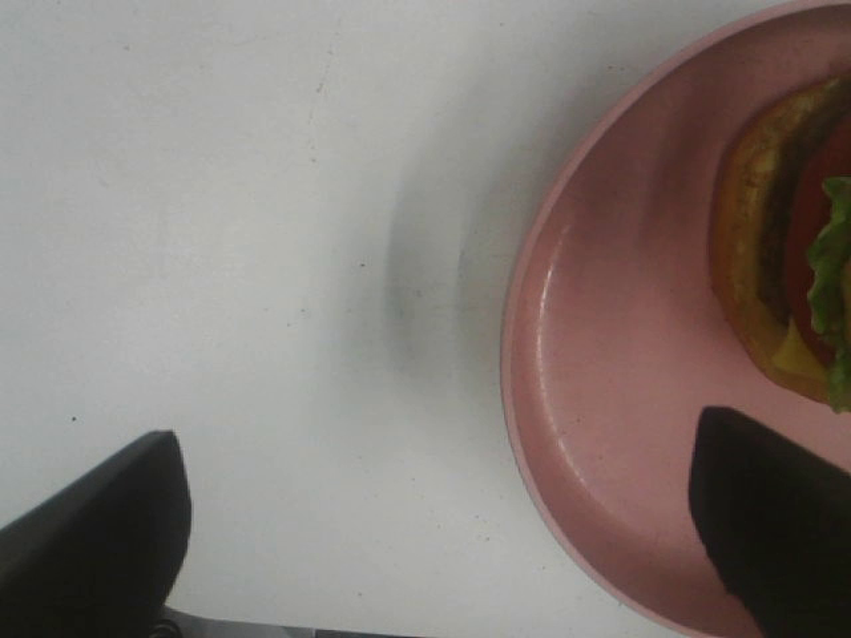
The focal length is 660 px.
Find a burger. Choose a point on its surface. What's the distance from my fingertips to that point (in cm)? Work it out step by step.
Where the fingertips would meet: at (426, 467), depth ≈ 12.0 cm
Burger: at (781, 206), depth ≈ 19.0 cm
Ahead = object depth - fingertip depth = 19.0 - 12.0 = 7.0 cm
Right of the fingertips ≈ 10.0 cm
Down from the fingertips ≈ -5.6 cm
Straight-line distance = sqrt(ahead^2 + right^2 + down^2) = sqrt(7.0^2 + 10.0^2 + (-5.6)^2) = 13.4 cm
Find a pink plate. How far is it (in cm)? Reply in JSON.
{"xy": [618, 344], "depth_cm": 23.2}
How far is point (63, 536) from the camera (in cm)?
8.7
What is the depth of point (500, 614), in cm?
24.6
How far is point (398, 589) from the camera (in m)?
0.240
